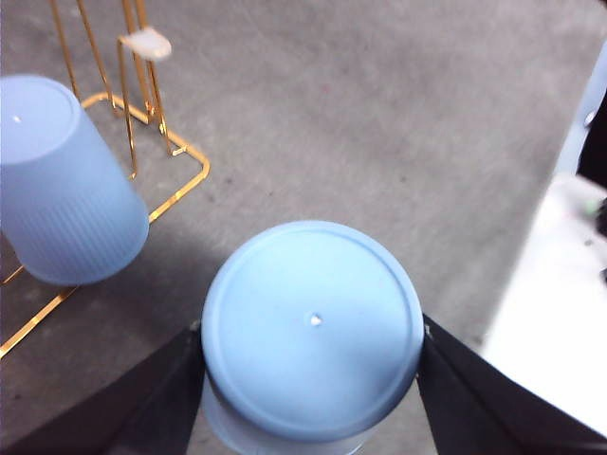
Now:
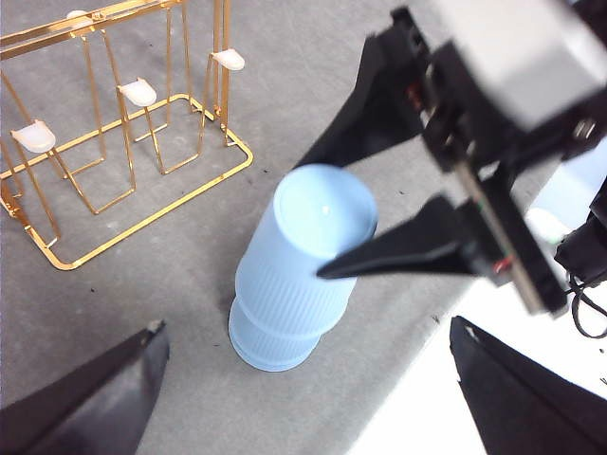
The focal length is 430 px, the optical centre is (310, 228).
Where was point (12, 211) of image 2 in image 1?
out of view
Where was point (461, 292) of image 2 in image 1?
[500, 298]
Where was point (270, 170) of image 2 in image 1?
[235, 178]
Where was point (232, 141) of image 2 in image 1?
[178, 148]
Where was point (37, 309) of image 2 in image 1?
out of view
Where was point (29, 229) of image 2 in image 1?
out of view
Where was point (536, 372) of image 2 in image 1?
on the gripper
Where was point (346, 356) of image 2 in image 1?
hidden
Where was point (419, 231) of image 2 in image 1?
moved
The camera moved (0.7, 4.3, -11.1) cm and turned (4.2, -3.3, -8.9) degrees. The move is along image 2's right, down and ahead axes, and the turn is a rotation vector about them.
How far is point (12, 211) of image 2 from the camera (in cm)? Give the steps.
Match in image 1: out of view, so can't triangulate
Estimated depth ≈ 38.7 cm
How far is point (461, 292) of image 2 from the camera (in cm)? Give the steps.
Match in image 1: (500, 298)
Lens distortion: small
With the camera's turn undone = (500, 298) rotated by (-4.2, 3.3, 8.9) degrees = (518, 365)
Parallax in y = 365 − 292 = 73 px
Pixels from centre = 365 − 228 = 137 px
Depth = (focal length × move down − pixels from centre × move ahead) ÷ parallax = (430 × 4.3 − 137 × (-11.1)) ÷ 73 = (1849 − (-1520.7)) ÷ 73 = 3369.7 ÷ 73 = 46.2 cm
